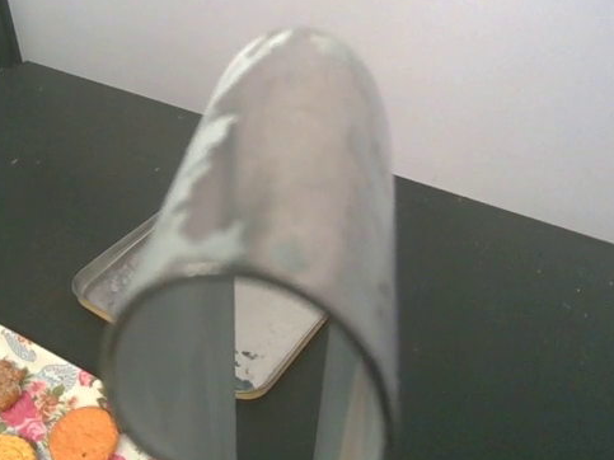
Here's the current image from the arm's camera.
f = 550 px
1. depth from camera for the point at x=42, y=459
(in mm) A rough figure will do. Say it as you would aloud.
three hundred thirteen millimetres
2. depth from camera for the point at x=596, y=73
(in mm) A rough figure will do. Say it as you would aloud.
four hundred seventy-eight millimetres
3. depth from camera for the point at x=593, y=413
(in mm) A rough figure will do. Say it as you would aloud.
three hundred eighty-six millimetres
